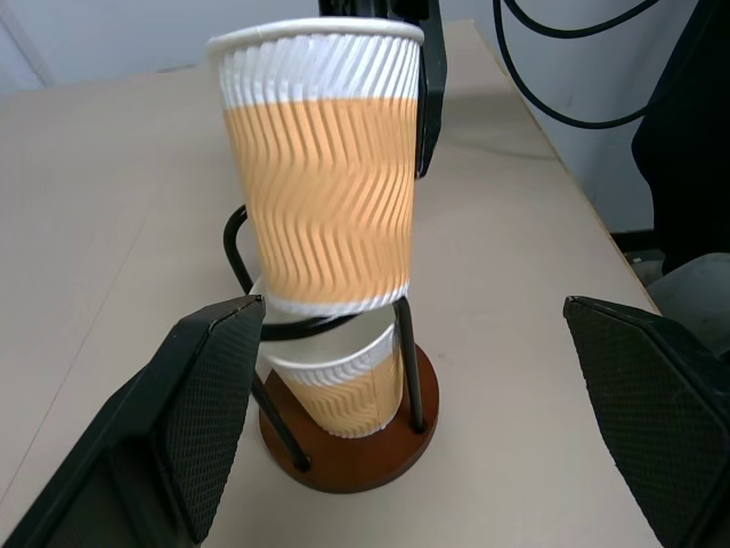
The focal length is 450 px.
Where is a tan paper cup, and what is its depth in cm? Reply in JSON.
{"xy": [321, 91], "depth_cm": 12.0}
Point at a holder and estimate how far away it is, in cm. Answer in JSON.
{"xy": [335, 465], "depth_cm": 21.7}
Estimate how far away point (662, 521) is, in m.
0.070
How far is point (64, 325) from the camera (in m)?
0.335
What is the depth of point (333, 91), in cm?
12.1
